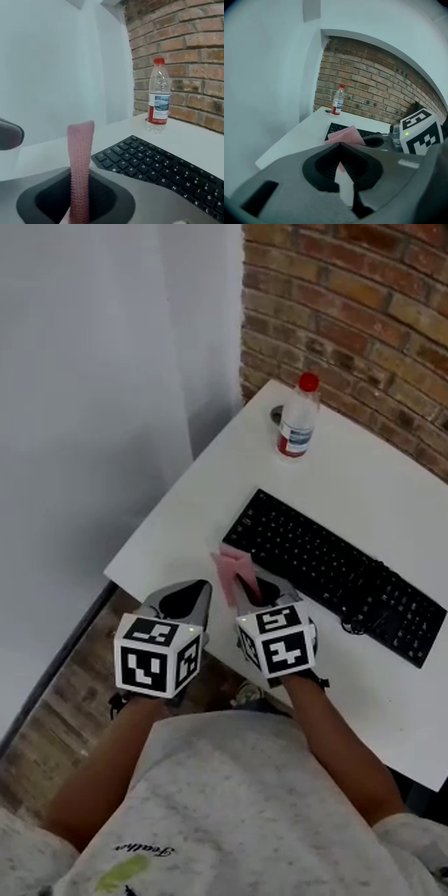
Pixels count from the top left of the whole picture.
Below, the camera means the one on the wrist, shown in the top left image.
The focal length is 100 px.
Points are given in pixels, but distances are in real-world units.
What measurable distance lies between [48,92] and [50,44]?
0.276 metres

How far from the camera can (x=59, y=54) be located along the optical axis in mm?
429

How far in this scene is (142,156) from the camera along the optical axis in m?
0.172

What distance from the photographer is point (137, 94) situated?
1.945 ft

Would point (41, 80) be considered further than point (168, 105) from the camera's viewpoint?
Yes

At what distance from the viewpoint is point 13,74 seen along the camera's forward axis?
0.301m

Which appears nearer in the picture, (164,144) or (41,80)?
(164,144)

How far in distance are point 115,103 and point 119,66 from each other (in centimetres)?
20.9

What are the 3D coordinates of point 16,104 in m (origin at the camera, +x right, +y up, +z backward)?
(-0.472, 0.051, -0.329)

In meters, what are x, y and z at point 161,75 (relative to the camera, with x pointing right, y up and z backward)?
(0.144, 0.102, -0.275)

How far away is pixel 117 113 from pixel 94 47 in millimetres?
401

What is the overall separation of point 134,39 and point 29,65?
0.595 metres

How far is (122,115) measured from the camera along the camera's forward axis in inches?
24.06

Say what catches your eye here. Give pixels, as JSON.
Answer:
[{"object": "upright pink cloth", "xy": [80, 165]}, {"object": "keyboard", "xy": [182, 177]}]

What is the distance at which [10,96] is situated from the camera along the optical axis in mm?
306

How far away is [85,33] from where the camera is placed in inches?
19.43

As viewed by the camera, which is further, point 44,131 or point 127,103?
point 127,103

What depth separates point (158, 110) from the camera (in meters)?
0.289
